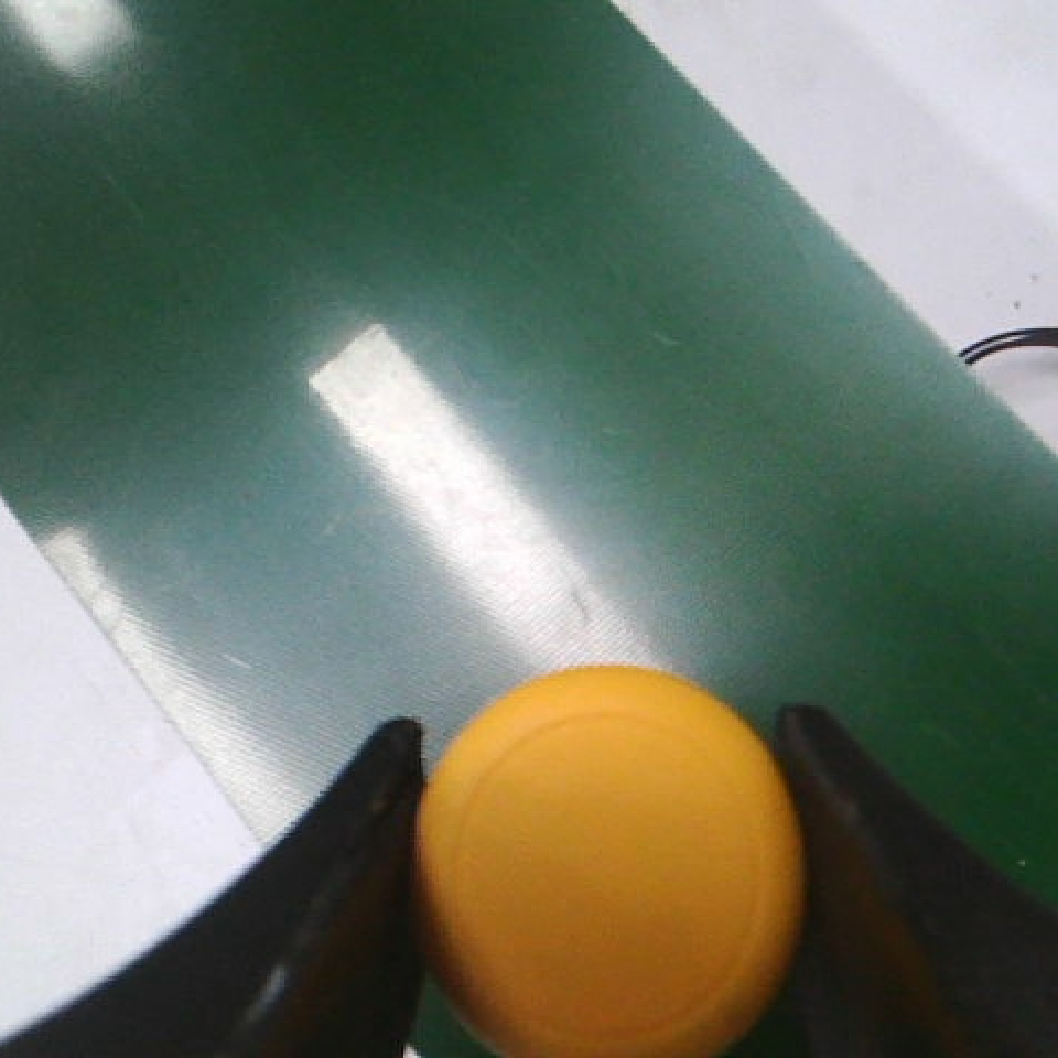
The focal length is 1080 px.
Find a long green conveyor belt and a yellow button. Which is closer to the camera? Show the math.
Long green conveyor belt: pixel (408, 364), depth: about 20.1 cm
Yellow button: pixel (609, 865), depth: about 9.9 cm
Comparison: 9.9 < 20.1
Closer: yellow button
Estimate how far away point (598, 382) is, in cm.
19.9
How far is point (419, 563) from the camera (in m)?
0.193
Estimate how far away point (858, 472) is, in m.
0.193
